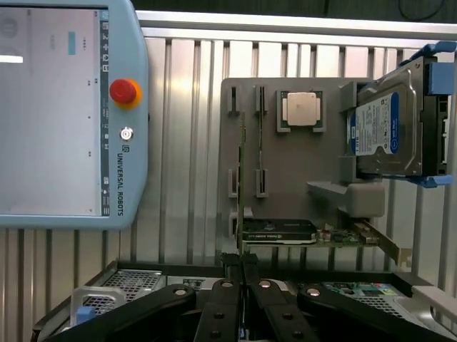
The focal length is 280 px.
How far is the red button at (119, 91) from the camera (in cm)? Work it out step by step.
Actual size ≈ 3.0 cm
Edge pixels: (109, 91), (136, 91)
Size in the image = 136 − 109 = 27 px
Depth = focal length × actual size ÷ size in the image = 280 × 3.0 ÷ 27 = 31.1 cm
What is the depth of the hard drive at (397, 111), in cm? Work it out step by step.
Actual size ≈ 10.2 cm
Edge pixels: (397, 69), (397, 175)
Size in the image = 175 − 69 = 106 px
Depth = focal length × actual size ÷ size in the image = 280 × 10.2 ÷ 106 = 26.9 cm
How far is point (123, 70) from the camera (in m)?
0.345
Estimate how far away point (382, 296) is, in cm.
34.0
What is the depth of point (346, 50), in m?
0.385
